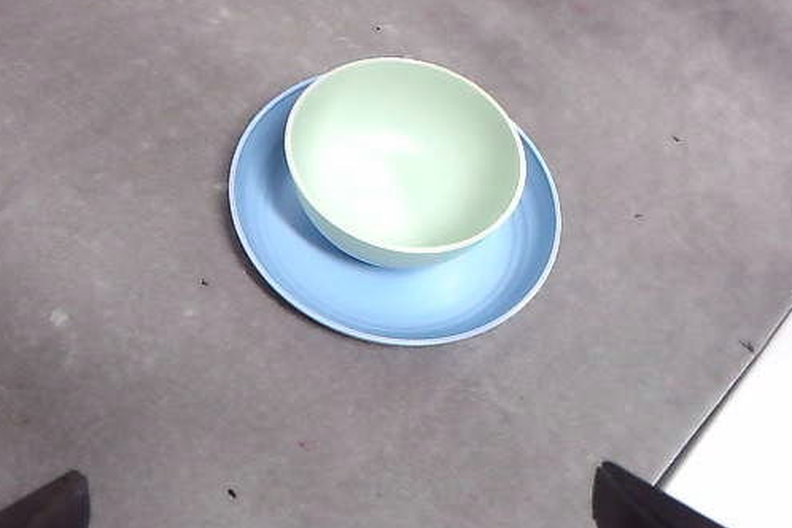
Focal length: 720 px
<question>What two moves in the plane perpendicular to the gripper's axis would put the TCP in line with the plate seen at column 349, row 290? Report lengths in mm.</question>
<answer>2 mm right, then 63 mm down.</answer>
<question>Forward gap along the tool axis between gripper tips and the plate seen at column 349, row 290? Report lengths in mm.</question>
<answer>Approx. 295 mm.</answer>
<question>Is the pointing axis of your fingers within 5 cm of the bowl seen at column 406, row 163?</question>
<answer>Yes.</answer>
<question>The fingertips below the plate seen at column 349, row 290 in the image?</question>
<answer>Yes.</answer>
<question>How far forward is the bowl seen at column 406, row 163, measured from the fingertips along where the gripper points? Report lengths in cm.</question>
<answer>Approx. 36.6 cm.</answer>
